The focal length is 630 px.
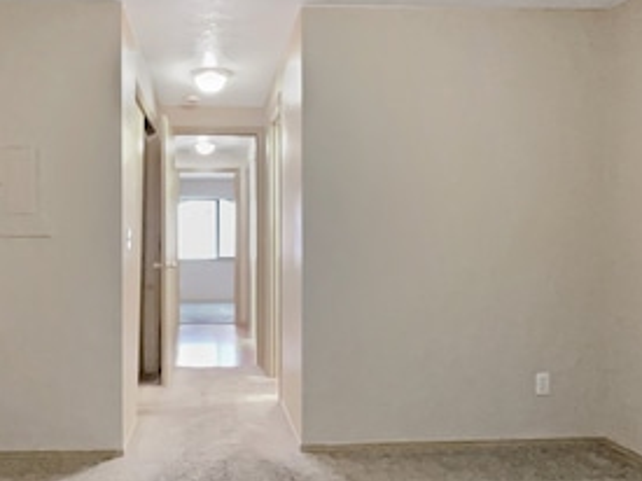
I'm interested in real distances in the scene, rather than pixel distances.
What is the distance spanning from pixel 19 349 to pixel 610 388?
3158 mm

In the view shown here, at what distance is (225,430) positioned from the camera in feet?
12.0

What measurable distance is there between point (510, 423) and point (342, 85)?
2038 mm

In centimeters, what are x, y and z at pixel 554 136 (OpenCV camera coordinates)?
(122, -55, 363)

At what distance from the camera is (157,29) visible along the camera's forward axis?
358cm

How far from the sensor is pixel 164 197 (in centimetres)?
497

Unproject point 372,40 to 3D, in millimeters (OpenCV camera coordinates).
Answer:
(237, -1042, 3445)

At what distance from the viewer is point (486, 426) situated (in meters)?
3.52

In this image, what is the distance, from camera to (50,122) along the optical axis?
3105mm

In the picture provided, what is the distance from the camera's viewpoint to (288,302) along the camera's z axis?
384cm

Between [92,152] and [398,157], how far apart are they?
5.27ft

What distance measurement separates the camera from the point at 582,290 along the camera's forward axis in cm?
364

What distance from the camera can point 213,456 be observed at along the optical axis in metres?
3.19

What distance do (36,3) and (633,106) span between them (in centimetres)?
309

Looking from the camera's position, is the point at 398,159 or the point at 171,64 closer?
the point at 398,159

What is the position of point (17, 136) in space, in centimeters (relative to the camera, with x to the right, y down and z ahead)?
(-157, -53, 307)

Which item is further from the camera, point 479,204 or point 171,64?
point 171,64

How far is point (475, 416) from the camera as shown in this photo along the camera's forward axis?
3504 millimetres

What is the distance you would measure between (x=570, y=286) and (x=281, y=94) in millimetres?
2164

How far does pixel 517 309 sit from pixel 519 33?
1.48 m
